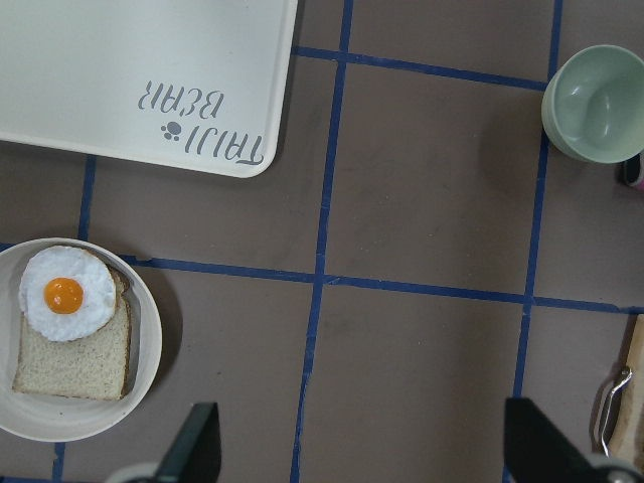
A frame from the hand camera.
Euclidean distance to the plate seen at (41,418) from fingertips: 443mm
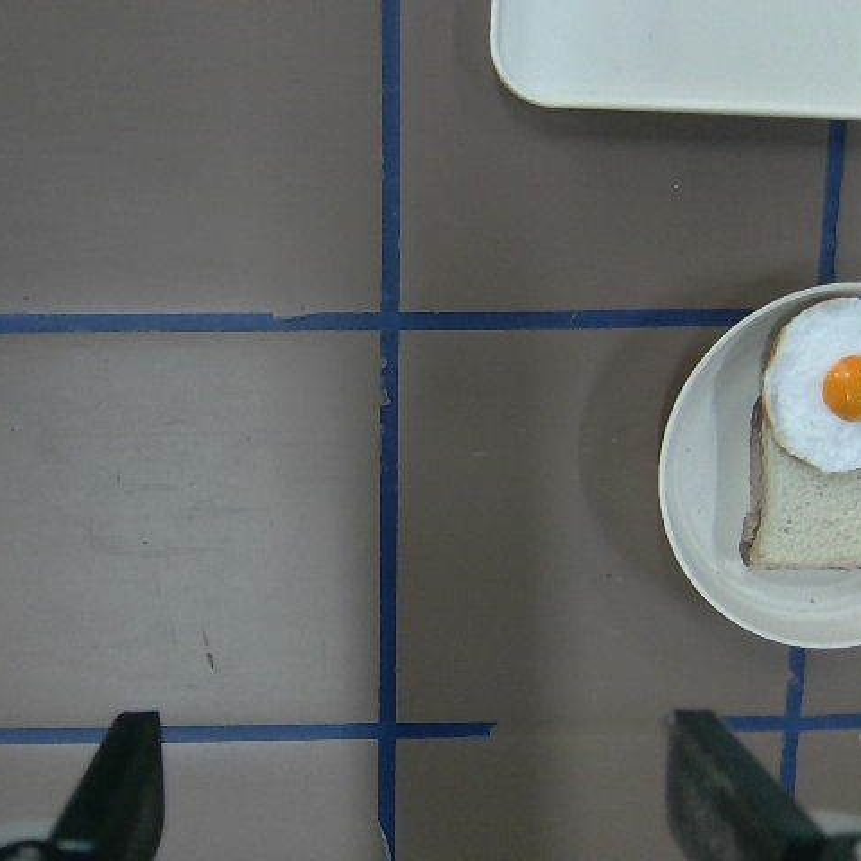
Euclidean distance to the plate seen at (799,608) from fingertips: 400mm
